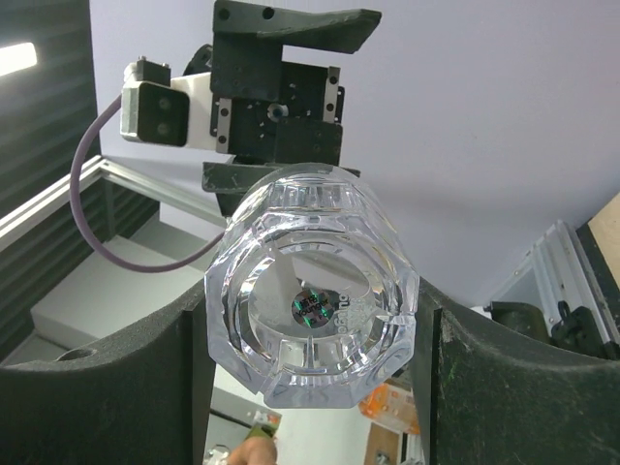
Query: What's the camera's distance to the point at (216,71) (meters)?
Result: 0.270
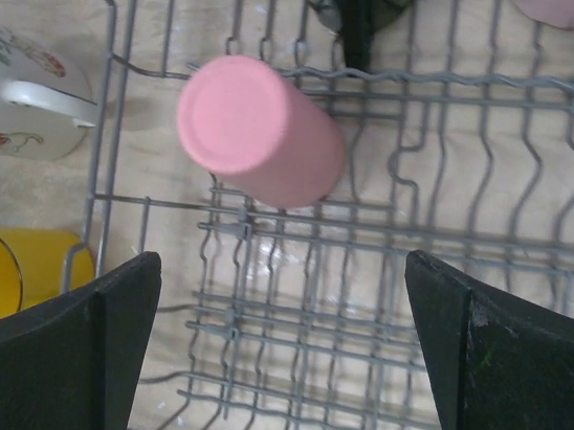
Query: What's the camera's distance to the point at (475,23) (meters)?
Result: 0.304
